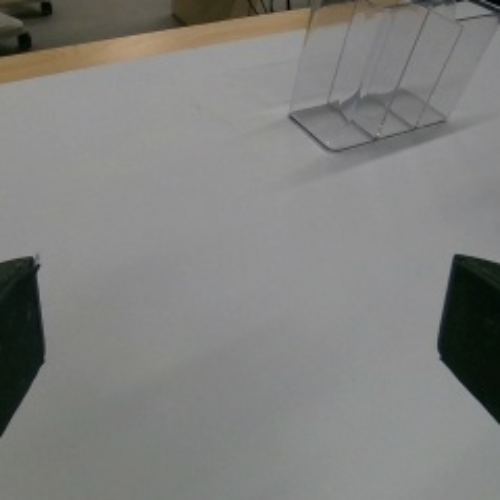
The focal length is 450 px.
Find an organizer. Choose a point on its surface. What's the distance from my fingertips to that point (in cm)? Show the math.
Where the fingertips would meet: at (235, 275), depth ≈ 11.2 cm
Organizer: at (390, 53), depth ≈ 27.6 cm
Forward = object depth - fingertip depth = 27.6 - 11.2 = 16.4 cm
Right of the fingertips ≈ 11.2 cm
Down from the fingertips ≈ -12.7 cm
Total distance = √(forward² + right² + down²) = √(16.4² + 11.2² + (-12.7)²) = 23.6 cm
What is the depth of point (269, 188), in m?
0.291
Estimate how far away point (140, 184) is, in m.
0.287
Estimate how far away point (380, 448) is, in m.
0.181
